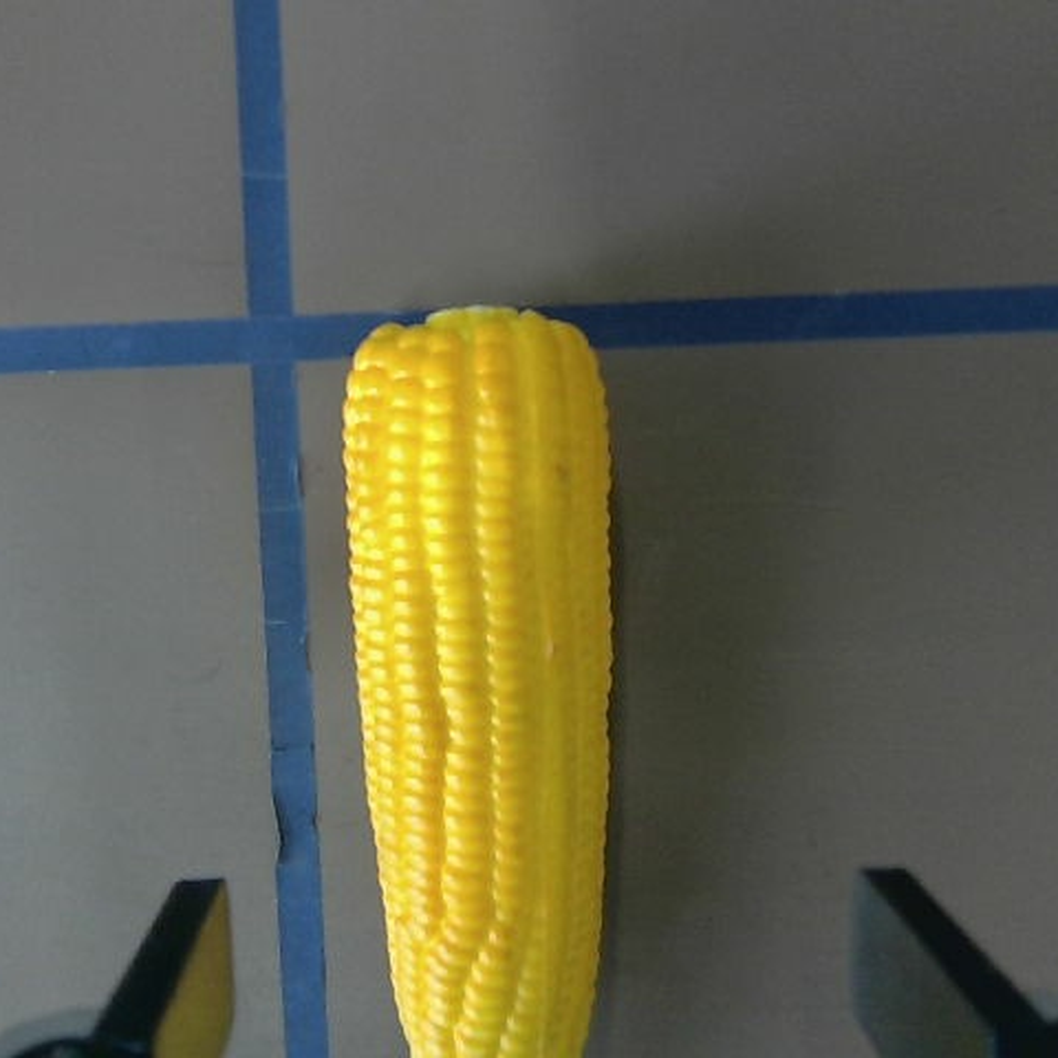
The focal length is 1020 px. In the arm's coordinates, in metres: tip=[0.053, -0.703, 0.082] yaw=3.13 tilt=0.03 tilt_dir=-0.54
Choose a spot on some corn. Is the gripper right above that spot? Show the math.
Corn: at (474, 406)
Going straight down, the gripper lands at: (524, 825)
Error right in the picture ≈ -0.009 m
Error up in the picture ≈ 0.078 m
Picture right, in the arm's axes = (cos(yaw), sin(yaw)) = (cos(3.13), sin(3.13)) = (-1.000, 0.012)
Picture up, in the arm's axes = (-sin(yaw), cos(yaw)) = (-0.012, -1.000)
Move = error right * picture right + error up * picture up = -0.009 * (-1.000, 0.012) + 0.078 * (-0.012, -1.000) = (0.008, -0.078) m
New position = tip + move = (0.053, -0.703) + (0.008, -0.078) = (0.061, -0.781) m
Distance to move = sqrt(0.008^2 + (-0.078)^2) = 0.078 m
Lined up (within 0.02 m)? 0.078 >= 0.02, so no
